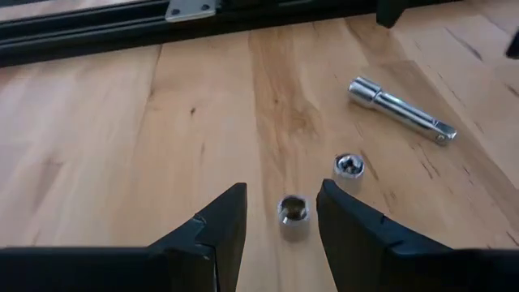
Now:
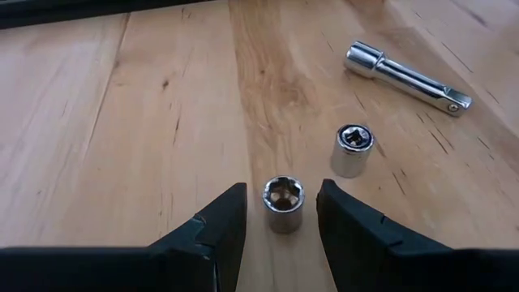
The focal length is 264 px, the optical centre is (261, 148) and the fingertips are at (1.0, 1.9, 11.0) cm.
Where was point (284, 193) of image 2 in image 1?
[293, 209]
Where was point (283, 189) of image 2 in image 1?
[289, 205]
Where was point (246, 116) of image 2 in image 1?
[260, 140]
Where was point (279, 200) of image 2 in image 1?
[289, 214]
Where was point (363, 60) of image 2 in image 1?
[363, 94]
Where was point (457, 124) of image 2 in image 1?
[444, 152]
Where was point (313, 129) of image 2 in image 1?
[317, 154]
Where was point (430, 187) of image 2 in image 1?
[415, 208]
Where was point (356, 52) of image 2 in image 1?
[357, 86]
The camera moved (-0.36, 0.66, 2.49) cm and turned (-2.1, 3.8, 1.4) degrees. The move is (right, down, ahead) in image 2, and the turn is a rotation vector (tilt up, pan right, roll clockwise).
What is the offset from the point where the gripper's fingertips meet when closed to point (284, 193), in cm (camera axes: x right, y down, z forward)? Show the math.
Same point in image 1: (293, 209)
Lens distortion: small
Without the rotation = (293, 209) rotated by (2.1, -3.8, -1.4) degrees = (277, 198)
Parallax in x = 277 - 284 = -7 px, too small to triangulate
Depth ≈ 10.1 cm
Right of the camera = (x - centre x) × depth / focal length = (284 - 261) × 10.1 / 264 = 0.9 cm
Down from the camera = (y - centre y) × depth / focal length = (193 - 148) × 10.1 / 264 = 1.7 cm
Offset = (right, down, depth) - fingertips = (0.9, 1.7, 10.1) - (1.0, 1.9, 11.0) = (-0.1, -0.2, -0.9) cm
Between the fingers? yes
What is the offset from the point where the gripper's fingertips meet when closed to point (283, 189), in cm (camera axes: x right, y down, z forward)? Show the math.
Same point in image 1: (289, 205)
Lens distortion: small, but the shift is too small to rely on once the turn is undone
Depth ≈ 10.2 cm
Right of the camera = (x - centre x) × depth / focal length = (283 - 261) × 10.2 / 264 = 0.8 cm
Down from the camera = (y - centre y) × depth / focal length = (189 - 148) × 10.2 / 264 = 1.6 cm
Offset = (right, down, depth) - fingertips = (0.8, 1.6, 10.2) - (1.0, 1.9, 11.0) = (-0.2, -0.3, -0.8) cm
Between the fingers? yes
